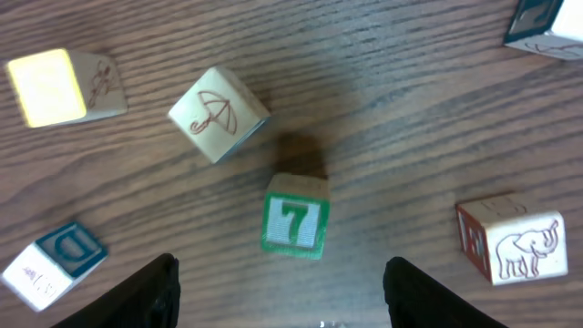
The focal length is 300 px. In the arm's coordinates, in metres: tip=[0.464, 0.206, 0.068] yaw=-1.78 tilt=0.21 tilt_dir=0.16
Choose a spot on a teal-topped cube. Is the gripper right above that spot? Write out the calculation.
Teal-topped cube: at (296, 213)
Going straight down, the gripper lands at: (295, 220)
Gap right in the image ≈ 0.000 m
Gap up in the image ≈ 0.003 m
Image right, in the arm's axes = (cos(yaw), sin(yaw)) = (cos(-1.78), sin(-1.78)) = (-0.208, -0.978)
Image up, in the arm's axes = (-sin(yaw), cos(yaw)) = (0.978, -0.208)
Move = gap right × image right + gap up × image up = 0.000 × (-0.208, -0.978) + 0.003 × (0.978, -0.208) = (0.003, -0.001) m
Target = tip + move = (0.464, 0.206) + (0.003, -0.001) = (0.467, 0.205) m
Length of the move = √(0.003² + (-0.001)²) = 0.003 m
Lined up (within 0.02 m)? 0.003 < 0.02, so yes
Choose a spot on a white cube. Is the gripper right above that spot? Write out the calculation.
White cube: at (511, 230)
Going straight down, the gripper lands at: (295, 220)
Gap right in the image ≈ 0.092 m
Gap up in the image ≈ -0.001 m
Image right, in the arm's axes = (cos(yaw), sin(yaw)) = (cos(-1.78), sin(-1.78)) = (-0.208, -0.978)
Image up, in the arm's axes = (-sin(yaw), cos(yaw)) = (0.978, -0.208)
Move = gap right × image right + gap up × image up = 0.092 × (-0.208, -0.978) + (-0.001) × (0.978, -0.208) = (-0.020, -0.090) m
Target = tip + move = (0.464, 0.206) + (-0.020, -0.090) = (0.444, 0.116) m
Length of the move = √((-0.020)² + (-0.090)²) = 0.092 m
Lined up (within 0.02 m)? 0.092 ≥ 0.02, so no
